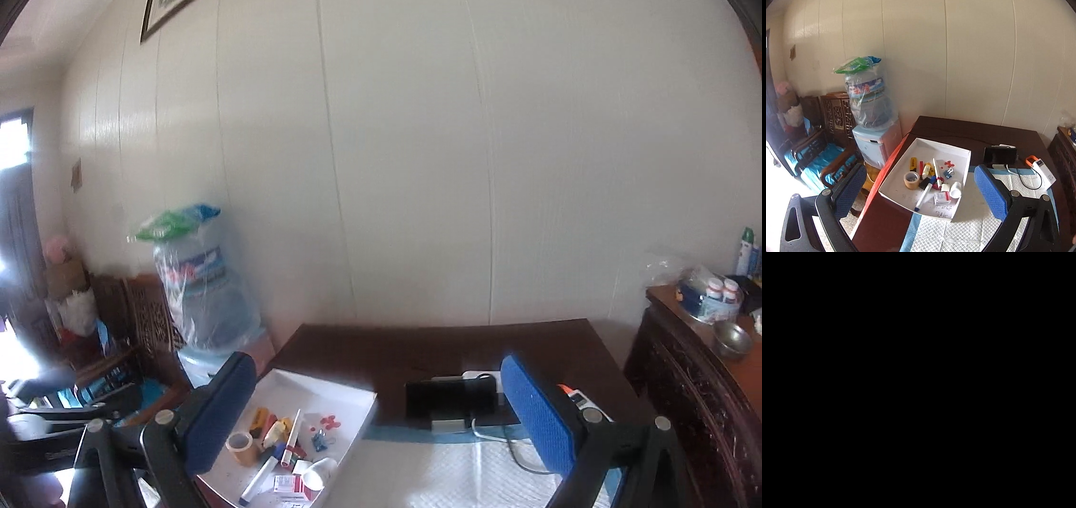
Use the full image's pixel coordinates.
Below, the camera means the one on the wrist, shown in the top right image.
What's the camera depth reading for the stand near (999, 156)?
451 mm.
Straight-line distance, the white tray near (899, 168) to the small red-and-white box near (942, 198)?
206 mm.
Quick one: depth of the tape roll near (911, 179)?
413 mm.
